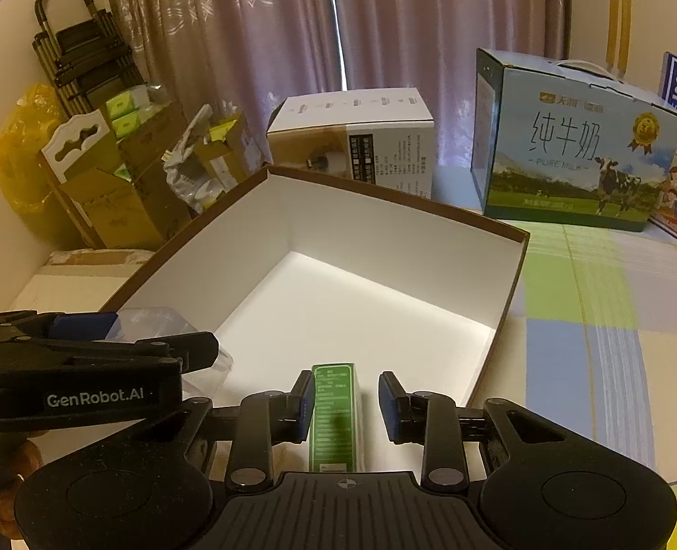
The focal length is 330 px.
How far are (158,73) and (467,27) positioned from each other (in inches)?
52.38

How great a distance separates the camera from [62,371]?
7.1 centimetres

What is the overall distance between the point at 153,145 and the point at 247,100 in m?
0.587

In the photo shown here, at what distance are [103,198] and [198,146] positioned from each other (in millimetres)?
323

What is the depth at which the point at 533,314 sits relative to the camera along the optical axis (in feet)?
0.956

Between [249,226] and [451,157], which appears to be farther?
[451,157]

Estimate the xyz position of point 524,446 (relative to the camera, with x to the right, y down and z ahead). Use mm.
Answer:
(41, 37, 59)

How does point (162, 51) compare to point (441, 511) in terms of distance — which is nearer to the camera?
point (441, 511)

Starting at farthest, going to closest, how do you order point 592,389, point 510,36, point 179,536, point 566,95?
point 510,36, point 566,95, point 592,389, point 179,536

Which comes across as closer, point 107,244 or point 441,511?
point 441,511

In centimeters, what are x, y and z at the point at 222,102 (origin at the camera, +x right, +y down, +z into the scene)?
(-51.1, -76.7, 129.8)

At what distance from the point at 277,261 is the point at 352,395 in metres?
0.206

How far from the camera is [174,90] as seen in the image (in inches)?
49.82

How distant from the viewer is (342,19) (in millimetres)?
952

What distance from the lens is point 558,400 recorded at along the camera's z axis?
22.8cm

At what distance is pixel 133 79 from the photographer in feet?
4.008

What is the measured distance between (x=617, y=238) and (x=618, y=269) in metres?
0.067

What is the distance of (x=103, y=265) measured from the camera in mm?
909

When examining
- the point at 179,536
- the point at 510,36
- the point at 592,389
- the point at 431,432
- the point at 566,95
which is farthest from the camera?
the point at 510,36

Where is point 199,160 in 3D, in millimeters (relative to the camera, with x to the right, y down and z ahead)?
(-396, -334, 878)

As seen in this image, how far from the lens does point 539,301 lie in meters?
0.300

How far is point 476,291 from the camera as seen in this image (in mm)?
269

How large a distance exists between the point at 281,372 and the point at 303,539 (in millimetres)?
254
